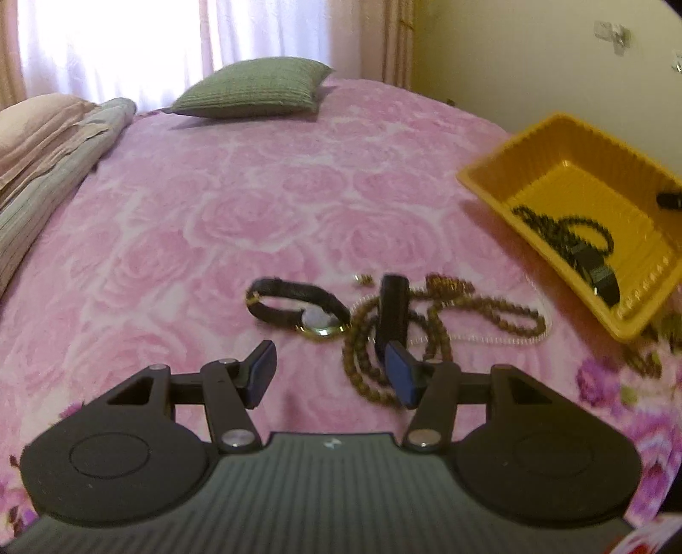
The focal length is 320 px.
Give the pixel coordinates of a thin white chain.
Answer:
(490, 340)

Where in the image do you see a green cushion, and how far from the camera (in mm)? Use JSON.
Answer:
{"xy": [252, 90], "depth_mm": 690}

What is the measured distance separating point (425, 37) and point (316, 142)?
1.867m

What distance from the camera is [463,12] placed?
51.32 inches

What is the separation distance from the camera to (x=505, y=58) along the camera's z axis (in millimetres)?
1229

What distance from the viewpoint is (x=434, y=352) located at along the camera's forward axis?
202mm

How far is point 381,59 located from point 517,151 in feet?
5.668

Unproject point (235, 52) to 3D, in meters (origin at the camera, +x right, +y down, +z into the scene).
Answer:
(-0.517, -1.152, 1.336)

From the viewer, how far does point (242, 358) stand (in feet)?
0.672

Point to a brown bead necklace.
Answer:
[443,334]

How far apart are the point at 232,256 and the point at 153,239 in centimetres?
11.5

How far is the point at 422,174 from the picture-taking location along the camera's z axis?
17.23 inches

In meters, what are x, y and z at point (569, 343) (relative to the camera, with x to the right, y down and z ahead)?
(0.192, 0.060, 0.199)

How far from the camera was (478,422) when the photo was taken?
15.8cm

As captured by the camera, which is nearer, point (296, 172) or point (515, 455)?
point (515, 455)

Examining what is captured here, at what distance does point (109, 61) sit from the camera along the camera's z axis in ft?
3.577

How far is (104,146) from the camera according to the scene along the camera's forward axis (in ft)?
2.033

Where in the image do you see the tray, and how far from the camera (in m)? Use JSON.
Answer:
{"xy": [554, 137], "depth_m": 0.318}

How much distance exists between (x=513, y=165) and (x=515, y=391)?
0.351 metres

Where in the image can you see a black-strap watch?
(299,305)

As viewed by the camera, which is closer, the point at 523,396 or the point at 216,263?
the point at 523,396

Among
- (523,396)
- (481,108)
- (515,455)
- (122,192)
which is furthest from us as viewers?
(481,108)

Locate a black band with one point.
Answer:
(392,315)
